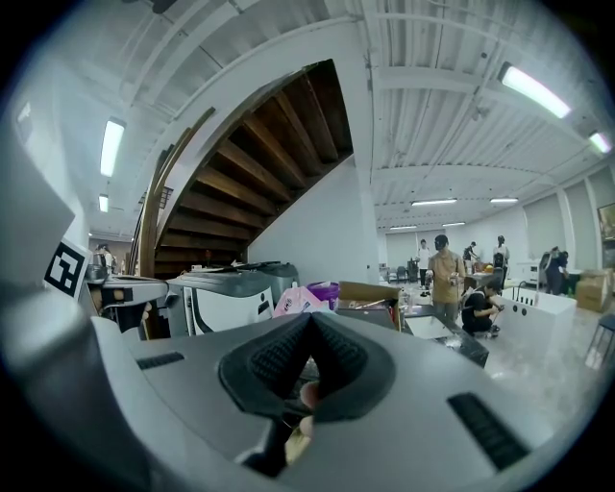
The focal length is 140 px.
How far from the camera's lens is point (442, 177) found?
2.03 meters

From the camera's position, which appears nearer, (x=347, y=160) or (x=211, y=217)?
(x=211, y=217)

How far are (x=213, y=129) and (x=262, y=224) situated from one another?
4.249ft

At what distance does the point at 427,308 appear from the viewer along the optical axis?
1231 millimetres

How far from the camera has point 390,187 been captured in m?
2.75

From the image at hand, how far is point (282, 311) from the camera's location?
1.920 ft

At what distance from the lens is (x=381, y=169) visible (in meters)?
2.16

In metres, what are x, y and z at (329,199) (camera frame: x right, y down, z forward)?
(0.192, -0.547, 1.769)

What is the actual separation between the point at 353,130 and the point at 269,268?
5.114 feet

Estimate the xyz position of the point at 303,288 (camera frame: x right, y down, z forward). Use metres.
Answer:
(-0.046, 0.198, 0.603)

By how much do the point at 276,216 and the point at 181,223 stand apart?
114.0 centimetres

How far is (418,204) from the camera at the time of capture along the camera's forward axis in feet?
9.29

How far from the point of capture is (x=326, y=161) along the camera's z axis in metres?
1.72

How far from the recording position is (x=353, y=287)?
118.4 cm

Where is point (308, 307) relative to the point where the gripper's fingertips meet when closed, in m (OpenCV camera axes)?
(-0.012, 0.199, 0.433)

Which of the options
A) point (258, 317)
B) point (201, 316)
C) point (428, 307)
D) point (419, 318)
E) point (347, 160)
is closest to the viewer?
point (201, 316)

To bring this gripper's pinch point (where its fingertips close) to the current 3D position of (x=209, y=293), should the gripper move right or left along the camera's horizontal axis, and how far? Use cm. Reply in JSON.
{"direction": "left", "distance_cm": 52.3}

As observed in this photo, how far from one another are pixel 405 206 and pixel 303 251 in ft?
10.35

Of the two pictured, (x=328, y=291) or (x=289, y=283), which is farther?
(x=289, y=283)

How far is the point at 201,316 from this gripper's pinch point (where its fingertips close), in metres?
0.83

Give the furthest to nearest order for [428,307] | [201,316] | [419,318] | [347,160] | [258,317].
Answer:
[347,160], [428,307], [419,318], [258,317], [201,316]

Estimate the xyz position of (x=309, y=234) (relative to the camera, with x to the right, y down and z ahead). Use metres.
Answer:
(-0.049, -0.099, 1.798)

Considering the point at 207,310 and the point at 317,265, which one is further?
the point at 317,265

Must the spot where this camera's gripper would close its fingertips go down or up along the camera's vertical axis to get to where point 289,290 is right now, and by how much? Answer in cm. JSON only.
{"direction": "down", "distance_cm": 15.7}

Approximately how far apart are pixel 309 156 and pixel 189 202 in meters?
1.23

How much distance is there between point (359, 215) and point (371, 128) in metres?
0.96

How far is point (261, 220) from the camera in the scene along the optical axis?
1938mm
